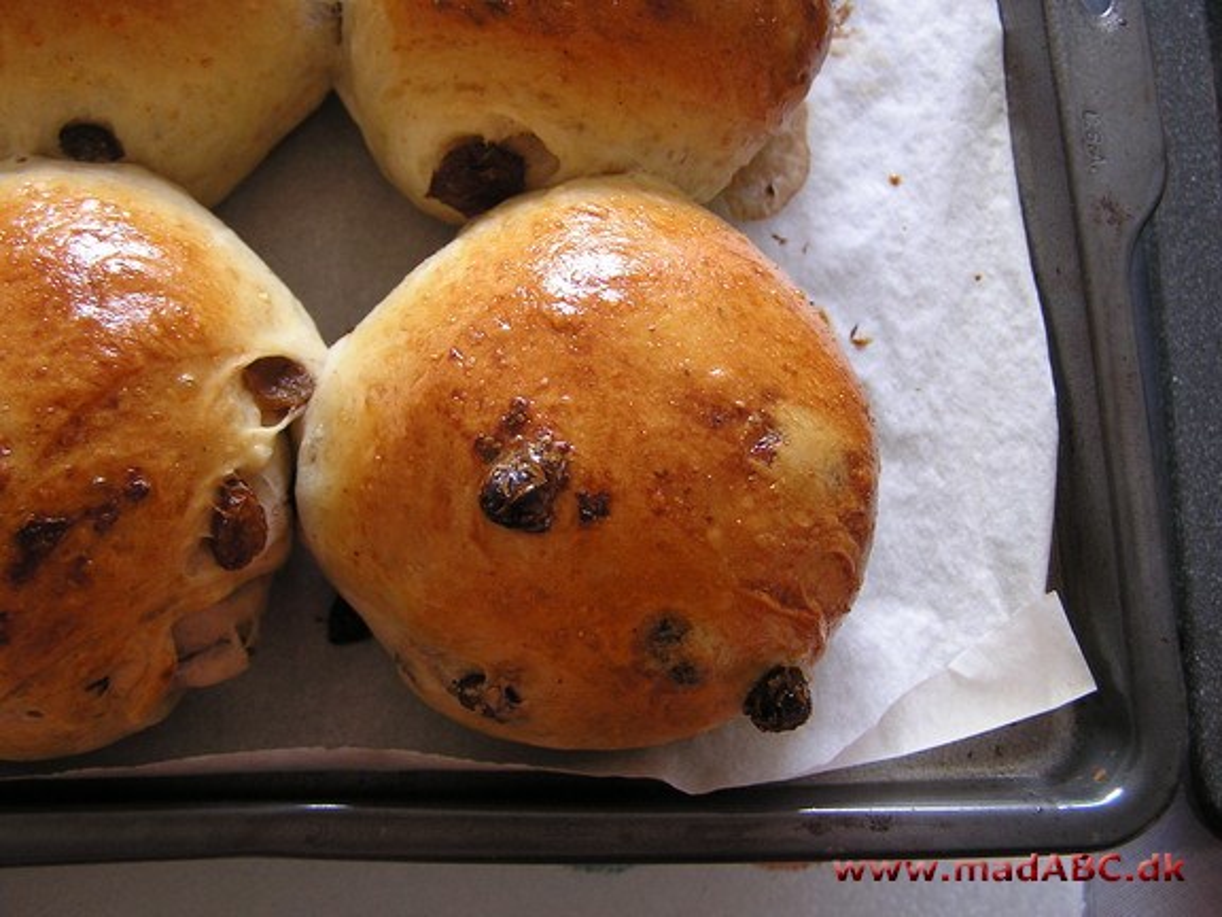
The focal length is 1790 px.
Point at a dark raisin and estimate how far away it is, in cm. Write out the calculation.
Position in the image: (478, 177)
Edge pixels: (429, 189), (525, 164)
Span in the image = √((525 - 429)² + (189 - 164)²) = 99 px
Physical span ≈ 1.6 cm
Depth = focal length × physical span / span in the image = 1790 × 1.6 / 99 = 28.9 cm
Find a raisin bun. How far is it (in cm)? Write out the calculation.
Position in the image: (595, 474)
Edge pixels: (370, 317), (824, 639)
Span in the image = √((824 - 370)² + (639 - 317)²) = 557 px
Physical span ≈ 8.1 cm
Depth = focal length × physical span / span in the image = 1790 × 8.1 / 557 = 26.0 cm
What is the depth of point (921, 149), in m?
0.316
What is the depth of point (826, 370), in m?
0.272
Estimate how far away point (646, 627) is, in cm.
25.9
